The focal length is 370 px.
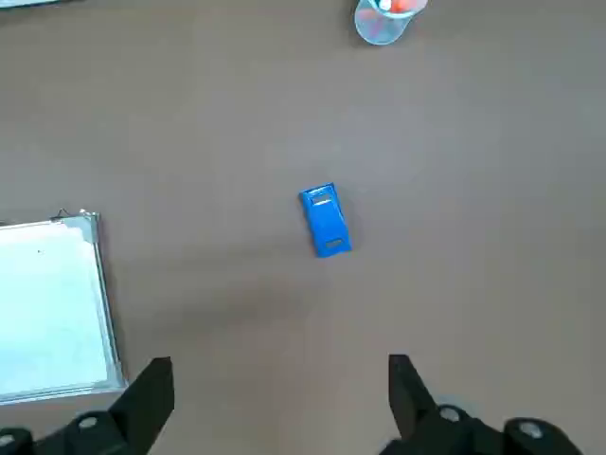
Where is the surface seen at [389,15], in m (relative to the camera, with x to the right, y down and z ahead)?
(0.112, -0.281, 0.478)

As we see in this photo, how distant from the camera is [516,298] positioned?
2.011 ft

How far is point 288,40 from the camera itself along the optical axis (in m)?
0.574

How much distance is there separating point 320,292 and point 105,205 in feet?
1.243

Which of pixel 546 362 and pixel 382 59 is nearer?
pixel 382 59

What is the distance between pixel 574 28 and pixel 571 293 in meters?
0.426

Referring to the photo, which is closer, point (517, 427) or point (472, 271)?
point (517, 427)

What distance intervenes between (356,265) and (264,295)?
15.9 cm

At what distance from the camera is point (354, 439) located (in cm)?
63.1

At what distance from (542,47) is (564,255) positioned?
338 millimetres

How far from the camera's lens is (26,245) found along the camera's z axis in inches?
23.07

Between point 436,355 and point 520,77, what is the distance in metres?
0.475

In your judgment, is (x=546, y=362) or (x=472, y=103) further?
(x=546, y=362)

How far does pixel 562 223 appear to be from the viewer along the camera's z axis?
1.976ft

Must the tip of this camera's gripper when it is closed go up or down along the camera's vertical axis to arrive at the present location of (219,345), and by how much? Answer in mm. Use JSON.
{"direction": "down", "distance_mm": 141}

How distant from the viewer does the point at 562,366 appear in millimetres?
624

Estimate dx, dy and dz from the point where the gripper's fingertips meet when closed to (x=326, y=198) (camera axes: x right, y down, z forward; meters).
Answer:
(0.042, -0.102, 0.410)

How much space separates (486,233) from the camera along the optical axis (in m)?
0.603

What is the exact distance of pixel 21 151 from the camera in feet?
1.918

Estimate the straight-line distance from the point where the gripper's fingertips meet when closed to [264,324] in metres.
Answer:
0.473

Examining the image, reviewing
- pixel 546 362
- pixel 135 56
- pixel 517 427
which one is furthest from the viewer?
pixel 546 362

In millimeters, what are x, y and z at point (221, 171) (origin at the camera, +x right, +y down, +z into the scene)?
(-134, -93, 590)

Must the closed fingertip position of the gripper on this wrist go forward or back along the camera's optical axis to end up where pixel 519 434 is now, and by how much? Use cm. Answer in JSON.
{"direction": "back", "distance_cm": 6.7}

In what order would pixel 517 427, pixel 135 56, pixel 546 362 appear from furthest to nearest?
1. pixel 546 362
2. pixel 135 56
3. pixel 517 427

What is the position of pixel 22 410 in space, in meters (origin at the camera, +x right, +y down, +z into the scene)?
(-0.476, 0.307, 0.616)

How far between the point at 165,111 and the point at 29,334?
0.429 m

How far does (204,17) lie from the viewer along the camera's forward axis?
22.43 inches
